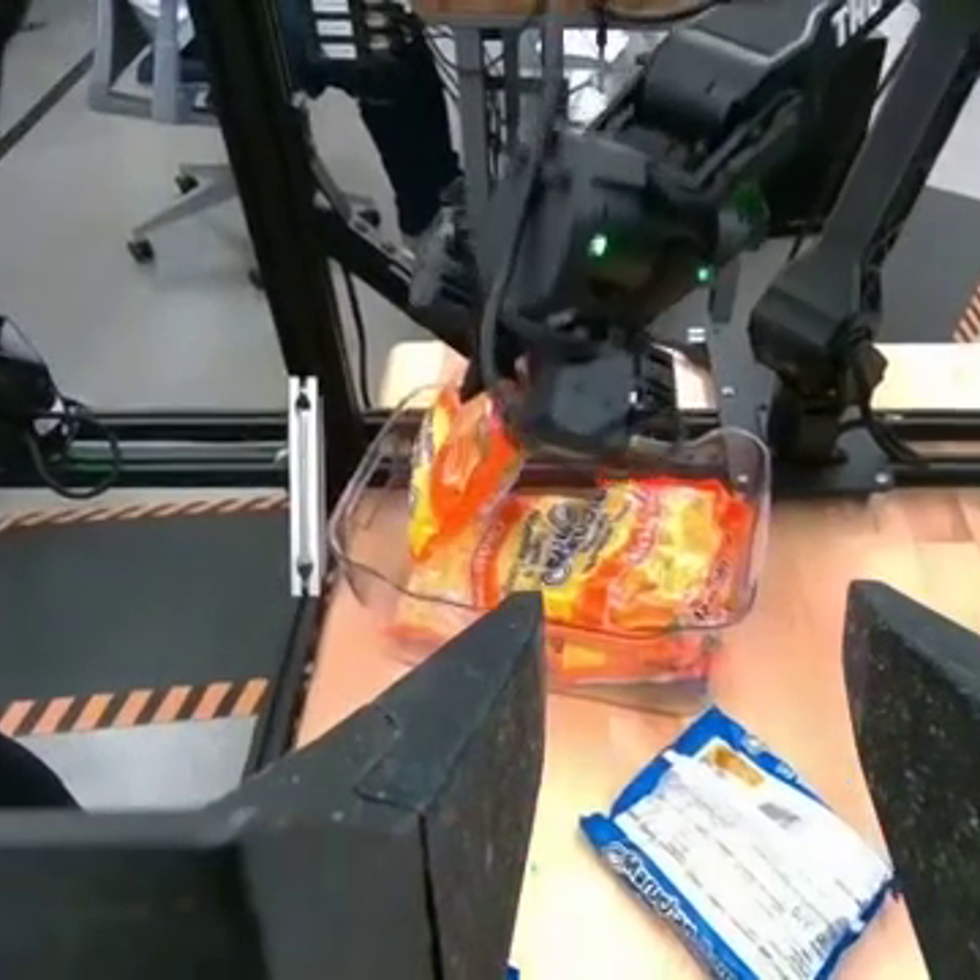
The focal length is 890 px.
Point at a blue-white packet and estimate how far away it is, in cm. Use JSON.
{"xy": [730, 815], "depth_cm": 48.2}
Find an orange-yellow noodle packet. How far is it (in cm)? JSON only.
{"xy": [450, 485], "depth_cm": 57.1}
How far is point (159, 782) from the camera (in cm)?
129.1
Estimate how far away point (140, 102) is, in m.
1.995
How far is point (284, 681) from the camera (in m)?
0.563
